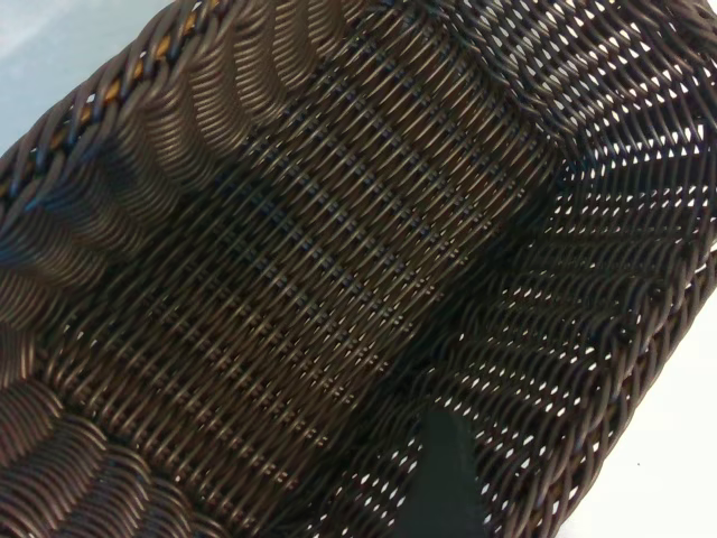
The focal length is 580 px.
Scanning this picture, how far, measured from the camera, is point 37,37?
0.26m

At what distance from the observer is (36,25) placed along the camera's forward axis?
26.3 centimetres

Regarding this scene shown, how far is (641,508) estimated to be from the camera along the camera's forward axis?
0.38m

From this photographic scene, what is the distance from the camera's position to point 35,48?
26.3cm

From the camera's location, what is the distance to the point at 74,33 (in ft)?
0.88

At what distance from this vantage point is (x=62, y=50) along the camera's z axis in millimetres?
266

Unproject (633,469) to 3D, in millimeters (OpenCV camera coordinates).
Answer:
(174, 140, 380)

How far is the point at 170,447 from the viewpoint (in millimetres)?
267

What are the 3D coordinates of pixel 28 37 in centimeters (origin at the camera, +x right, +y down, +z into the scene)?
(-15.1, -9.7, 26.2)

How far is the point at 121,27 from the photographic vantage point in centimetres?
27.3

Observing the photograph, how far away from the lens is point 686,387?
389mm
